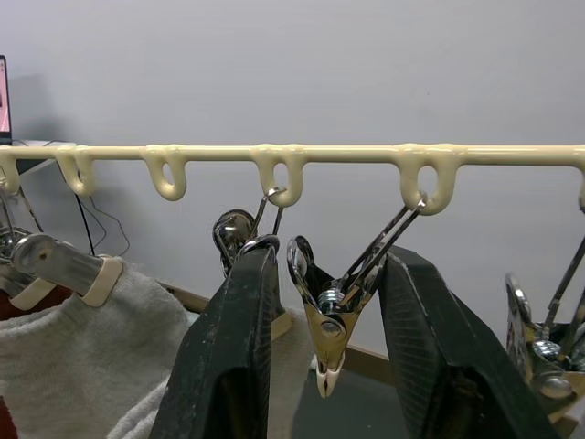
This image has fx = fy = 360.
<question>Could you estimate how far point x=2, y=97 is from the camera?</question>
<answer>roughly 896 mm</answer>
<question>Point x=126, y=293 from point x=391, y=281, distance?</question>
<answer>roughly 135 mm</answer>
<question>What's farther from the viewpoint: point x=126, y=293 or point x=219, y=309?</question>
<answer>point x=126, y=293</answer>
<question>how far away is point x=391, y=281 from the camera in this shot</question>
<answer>roughly 89 mm</answer>
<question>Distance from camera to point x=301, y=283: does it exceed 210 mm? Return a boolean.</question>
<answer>false</answer>
